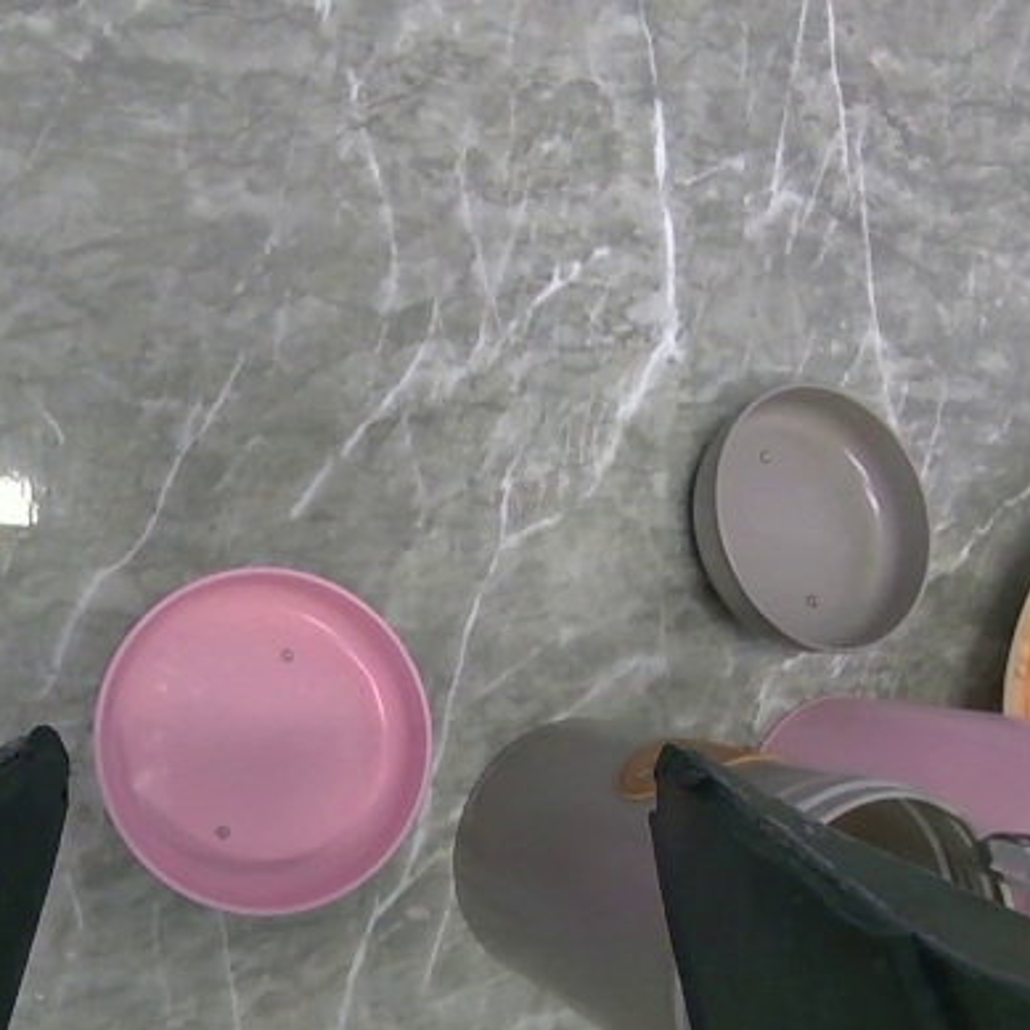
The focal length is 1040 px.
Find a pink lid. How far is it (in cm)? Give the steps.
Position in the image: (260, 721)
Endpoints: (263, 570), (263, 912)
Apparent span = 912 - 570 = 342 px
Actual span ≈ 11.2 cm
Depth = focal length * actual span / apparent span = 1040 * 11.2 / 342 = 34.1 cm
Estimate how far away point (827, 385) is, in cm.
45.4
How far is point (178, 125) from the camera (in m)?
0.343
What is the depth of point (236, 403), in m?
0.356
